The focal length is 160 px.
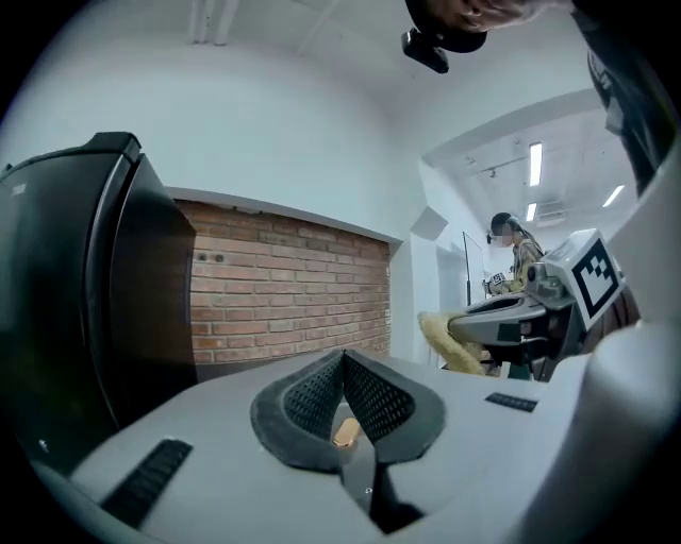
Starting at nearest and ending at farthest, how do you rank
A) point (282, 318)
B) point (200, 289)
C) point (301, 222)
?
point (200, 289) → point (282, 318) → point (301, 222)

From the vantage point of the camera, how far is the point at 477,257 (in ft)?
6.322

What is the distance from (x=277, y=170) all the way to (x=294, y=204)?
0.176m

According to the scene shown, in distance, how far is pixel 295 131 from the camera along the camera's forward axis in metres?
0.667

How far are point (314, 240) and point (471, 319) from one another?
785 millimetres

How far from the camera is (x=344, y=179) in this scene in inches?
32.55

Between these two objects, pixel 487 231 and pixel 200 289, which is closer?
pixel 200 289

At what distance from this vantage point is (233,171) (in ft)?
1.639

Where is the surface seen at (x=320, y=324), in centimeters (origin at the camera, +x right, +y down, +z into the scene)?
(-10.7, 28.3, 81.0)

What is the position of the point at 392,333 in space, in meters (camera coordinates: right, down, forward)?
(0.373, 0.461, 1.104)

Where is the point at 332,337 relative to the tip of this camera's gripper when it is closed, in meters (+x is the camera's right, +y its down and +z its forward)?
(-0.056, 0.315, 0.731)

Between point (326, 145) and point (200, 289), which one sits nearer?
point (200, 289)

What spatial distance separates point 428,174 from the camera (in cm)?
108.2

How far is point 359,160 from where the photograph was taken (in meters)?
0.922

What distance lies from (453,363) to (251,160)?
853 millimetres

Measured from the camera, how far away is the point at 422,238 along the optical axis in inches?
46.26

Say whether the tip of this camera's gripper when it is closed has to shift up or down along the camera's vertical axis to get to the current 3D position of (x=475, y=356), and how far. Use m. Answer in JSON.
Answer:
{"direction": "down", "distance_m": 0.046}

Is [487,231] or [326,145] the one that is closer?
[326,145]

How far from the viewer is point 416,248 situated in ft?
3.612

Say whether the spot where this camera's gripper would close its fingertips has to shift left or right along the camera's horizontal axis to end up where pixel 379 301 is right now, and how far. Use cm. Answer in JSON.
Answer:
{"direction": "right", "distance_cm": 25.6}

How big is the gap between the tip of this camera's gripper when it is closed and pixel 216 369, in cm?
67.8

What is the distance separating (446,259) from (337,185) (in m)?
1.424

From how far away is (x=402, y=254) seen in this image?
110.4 cm

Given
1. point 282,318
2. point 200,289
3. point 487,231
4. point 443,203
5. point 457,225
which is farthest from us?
point 487,231

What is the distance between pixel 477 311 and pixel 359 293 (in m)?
0.828

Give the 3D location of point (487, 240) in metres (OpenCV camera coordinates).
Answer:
(4.245, -0.871, 3.649)

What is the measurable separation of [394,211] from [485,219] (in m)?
4.360
